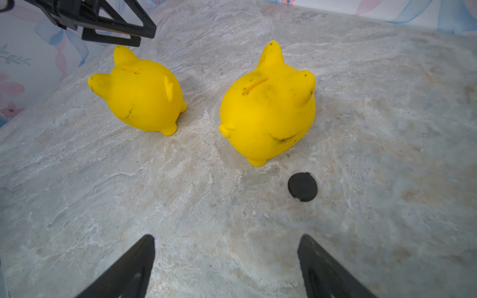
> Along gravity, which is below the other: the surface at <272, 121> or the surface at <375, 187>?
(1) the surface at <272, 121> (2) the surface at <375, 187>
(2) the surface at <375, 187>
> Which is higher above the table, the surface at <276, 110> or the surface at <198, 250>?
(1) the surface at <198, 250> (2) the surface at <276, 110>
(2) the surface at <276, 110>
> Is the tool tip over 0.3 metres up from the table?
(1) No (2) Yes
(1) No
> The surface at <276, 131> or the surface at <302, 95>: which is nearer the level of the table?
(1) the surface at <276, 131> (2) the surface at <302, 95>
(1) the surface at <276, 131>
